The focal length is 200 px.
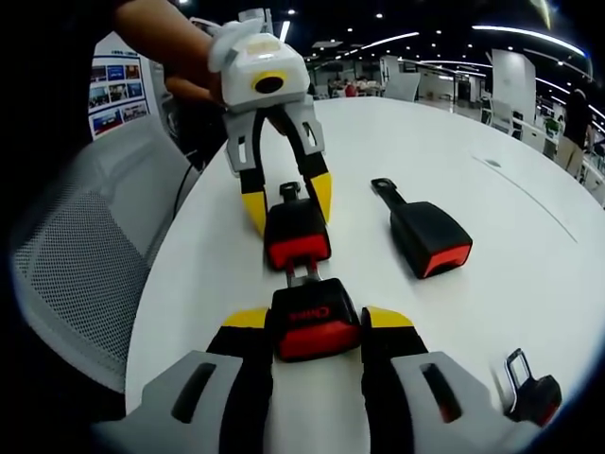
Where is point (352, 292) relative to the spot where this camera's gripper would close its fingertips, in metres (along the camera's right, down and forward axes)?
(0.027, -0.010, 0.012)

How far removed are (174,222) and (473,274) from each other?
1.218ft

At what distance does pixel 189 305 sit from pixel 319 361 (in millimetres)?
119

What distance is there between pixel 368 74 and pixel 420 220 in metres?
7.019

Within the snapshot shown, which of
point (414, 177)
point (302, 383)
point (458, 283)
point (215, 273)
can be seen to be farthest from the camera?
point (414, 177)

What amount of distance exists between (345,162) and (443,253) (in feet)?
0.802

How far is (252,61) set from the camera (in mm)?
102

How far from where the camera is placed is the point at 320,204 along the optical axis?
197mm

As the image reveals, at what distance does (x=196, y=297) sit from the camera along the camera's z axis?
147 mm

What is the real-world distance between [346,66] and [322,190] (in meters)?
7.055

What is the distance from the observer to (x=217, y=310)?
136 mm

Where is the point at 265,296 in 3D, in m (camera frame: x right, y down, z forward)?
(-0.034, 0.058, 0.144)

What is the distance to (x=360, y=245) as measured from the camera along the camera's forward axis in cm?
17.3

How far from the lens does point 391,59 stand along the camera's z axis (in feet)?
14.212

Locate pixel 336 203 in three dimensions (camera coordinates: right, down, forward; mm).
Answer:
(31, -21, 231)

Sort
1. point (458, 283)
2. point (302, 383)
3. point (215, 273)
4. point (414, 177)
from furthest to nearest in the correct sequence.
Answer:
1. point (414, 177)
2. point (215, 273)
3. point (458, 283)
4. point (302, 383)

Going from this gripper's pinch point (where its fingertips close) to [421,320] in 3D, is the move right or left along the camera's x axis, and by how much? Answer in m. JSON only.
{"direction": "right", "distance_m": 0.072}

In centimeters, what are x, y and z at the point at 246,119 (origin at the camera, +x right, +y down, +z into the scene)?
(-6.1, -9.9, 17.0)

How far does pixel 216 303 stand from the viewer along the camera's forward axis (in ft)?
0.466

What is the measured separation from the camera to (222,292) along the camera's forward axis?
150 millimetres

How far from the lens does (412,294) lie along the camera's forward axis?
12.5cm

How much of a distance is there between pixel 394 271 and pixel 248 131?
0.182 m

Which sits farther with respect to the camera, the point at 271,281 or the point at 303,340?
the point at 271,281

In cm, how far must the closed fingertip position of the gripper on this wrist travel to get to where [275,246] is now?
5.7

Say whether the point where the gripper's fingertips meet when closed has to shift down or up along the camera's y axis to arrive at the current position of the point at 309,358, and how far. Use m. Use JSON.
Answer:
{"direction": "down", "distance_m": 0.019}

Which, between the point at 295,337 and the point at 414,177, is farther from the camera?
the point at 414,177

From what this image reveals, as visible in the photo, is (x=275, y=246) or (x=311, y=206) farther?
(x=311, y=206)
